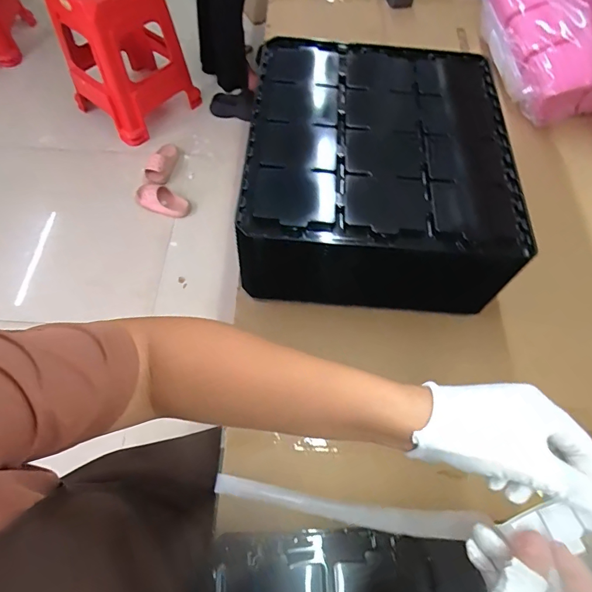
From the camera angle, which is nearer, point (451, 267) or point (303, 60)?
point (451, 267)

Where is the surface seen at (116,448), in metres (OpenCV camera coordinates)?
(-0.249, 0.213, 0.591)

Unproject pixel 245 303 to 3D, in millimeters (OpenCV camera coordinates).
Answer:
(-74, 11, 624)

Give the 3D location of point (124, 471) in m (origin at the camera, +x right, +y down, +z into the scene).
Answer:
(-0.216, 0.221, 0.535)

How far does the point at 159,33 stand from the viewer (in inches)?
57.83

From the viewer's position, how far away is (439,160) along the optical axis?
53.5 centimetres

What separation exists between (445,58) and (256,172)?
14.65 inches

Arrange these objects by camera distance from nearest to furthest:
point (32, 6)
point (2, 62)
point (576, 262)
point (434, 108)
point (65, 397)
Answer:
point (65, 397) → point (434, 108) → point (576, 262) → point (2, 62) → point (32, 6)

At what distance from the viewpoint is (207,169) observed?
1.60 m

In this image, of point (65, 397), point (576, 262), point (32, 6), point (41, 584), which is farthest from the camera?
point (32, 6)

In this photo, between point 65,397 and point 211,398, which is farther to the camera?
point 211,398

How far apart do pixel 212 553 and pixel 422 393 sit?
0.921 ft

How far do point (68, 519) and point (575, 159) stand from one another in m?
0.94

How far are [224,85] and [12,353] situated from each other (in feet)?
5.51

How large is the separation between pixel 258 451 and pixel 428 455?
298 mm

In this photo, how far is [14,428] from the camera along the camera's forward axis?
0.26 metres

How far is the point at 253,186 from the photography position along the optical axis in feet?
1.68

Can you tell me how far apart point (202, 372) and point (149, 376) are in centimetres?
4.5

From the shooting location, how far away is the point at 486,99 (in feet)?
2.00

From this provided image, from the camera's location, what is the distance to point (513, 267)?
50.0 centimetres

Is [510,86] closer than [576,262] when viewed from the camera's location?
No

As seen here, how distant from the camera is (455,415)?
0.903 feet

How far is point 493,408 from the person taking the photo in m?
0.28
